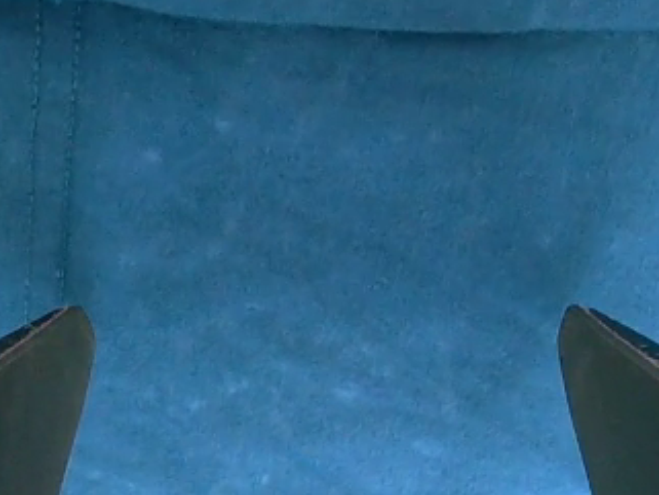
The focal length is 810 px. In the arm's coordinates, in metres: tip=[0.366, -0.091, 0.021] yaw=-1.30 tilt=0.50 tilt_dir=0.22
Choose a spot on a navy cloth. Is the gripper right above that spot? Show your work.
Navy cloth: at (337, 54)
Going straight down, the gripper lands at: (321, 300)
Error right in the image ≈ 0.004 m
Error up in the image ≈ 0.048 m
Image right, in the arm's axes = (cos(yaw), sin(yaw)) = (cos(-1.30), sin(-1.30)) = (0.267, -0.964)
Image up, in the arm's axes = (-sin(yaw), cos(yaw)) = (0.964, 0.267)
Move = error right * image right + error up * image up = 0.004 * (0.267, -0.964) + 0.048 * (0.964, 0.267) = (0.047, 0.009) m
Goal = tip + move = (0.366, -0.091) + (0.047, 0.009) = (0.413, -0.082) m
Distance to move = sqrt(0.047^2 + 0.009^2) = 0.048 m
Lined up (within 0.02 m)? 0.048 >= 0.02, so no
